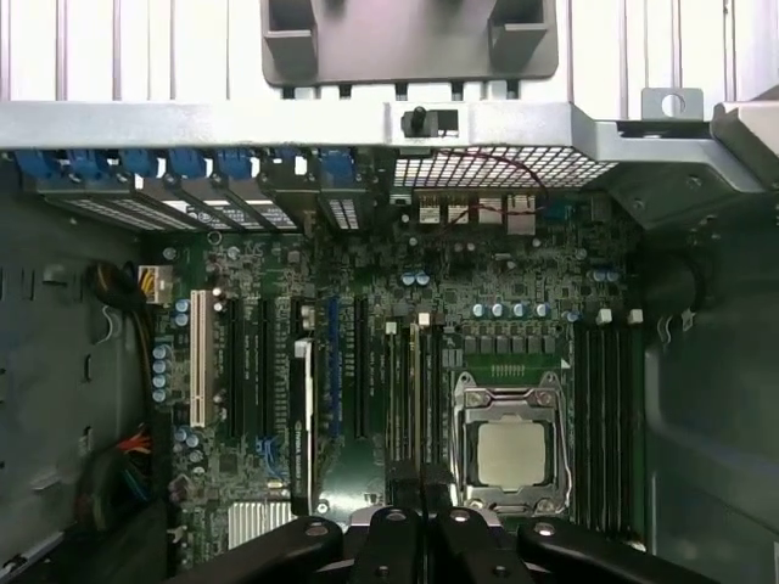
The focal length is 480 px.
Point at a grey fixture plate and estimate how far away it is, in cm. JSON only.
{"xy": [296, 31], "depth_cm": 29.4}
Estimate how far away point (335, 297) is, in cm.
31.4
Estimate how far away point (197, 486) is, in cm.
31.1
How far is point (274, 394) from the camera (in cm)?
31.1
